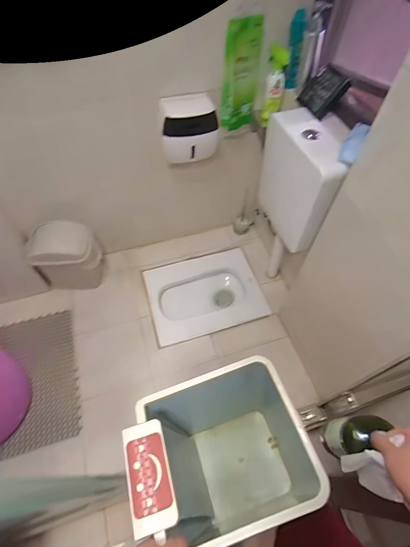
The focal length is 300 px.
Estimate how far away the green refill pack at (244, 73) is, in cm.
108.5
